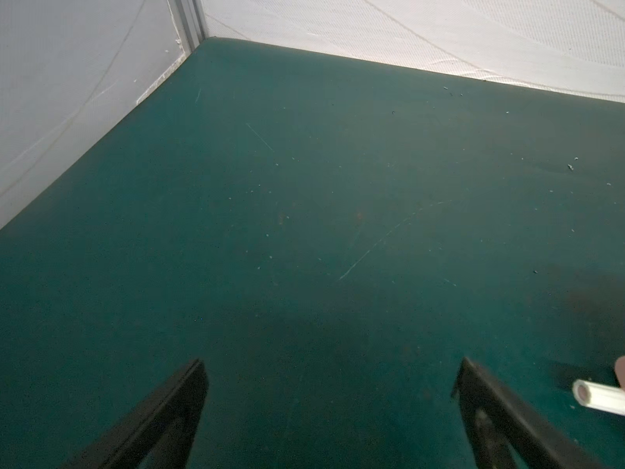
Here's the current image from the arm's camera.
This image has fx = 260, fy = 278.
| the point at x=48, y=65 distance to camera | 0.256 meters. |
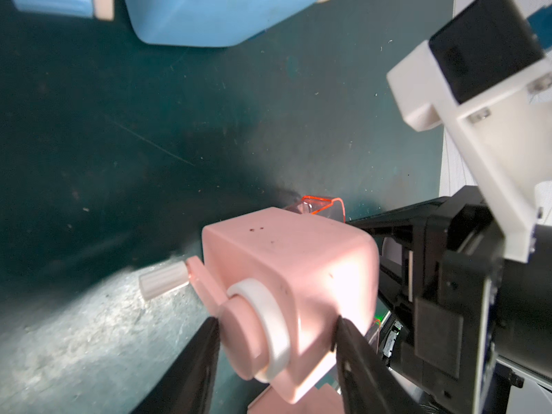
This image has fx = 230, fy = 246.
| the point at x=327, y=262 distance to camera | 0.091 meters. |
